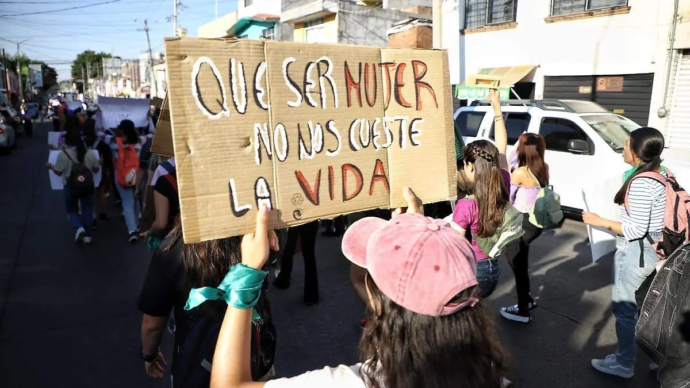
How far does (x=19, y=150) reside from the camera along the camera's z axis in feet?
64.6

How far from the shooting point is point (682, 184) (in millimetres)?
6328

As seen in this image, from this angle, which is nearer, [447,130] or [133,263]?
[447,130]

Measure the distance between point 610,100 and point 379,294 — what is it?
1300 cm

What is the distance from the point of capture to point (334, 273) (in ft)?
19.2

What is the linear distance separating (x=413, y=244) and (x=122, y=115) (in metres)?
12.5

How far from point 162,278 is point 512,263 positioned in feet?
10.9

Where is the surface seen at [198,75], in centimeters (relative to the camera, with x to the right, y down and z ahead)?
(-44, -36, 145)

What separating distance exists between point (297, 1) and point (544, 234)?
2281cm

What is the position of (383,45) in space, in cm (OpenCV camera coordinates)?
(172, -661, 2134)

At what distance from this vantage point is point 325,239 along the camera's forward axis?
722cm

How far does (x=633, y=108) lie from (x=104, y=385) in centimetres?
1259

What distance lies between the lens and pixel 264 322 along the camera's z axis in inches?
81.2

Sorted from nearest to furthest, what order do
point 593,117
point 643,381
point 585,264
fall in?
point 643,381 < point 585,264 < point 593,117

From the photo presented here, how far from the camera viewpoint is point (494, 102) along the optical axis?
401cm

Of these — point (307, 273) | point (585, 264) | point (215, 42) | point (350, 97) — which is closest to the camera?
point (215, 42)

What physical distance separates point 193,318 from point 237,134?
0.85 meters

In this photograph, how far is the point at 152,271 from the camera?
2.10 meters

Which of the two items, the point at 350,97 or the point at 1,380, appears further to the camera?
the point at 1,380

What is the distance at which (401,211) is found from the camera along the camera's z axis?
2033 millimetres

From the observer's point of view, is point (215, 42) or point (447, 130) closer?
point (215, 42)

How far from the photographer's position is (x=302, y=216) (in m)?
1.69

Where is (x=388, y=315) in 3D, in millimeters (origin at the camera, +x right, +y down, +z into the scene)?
(116, 326, 1287)
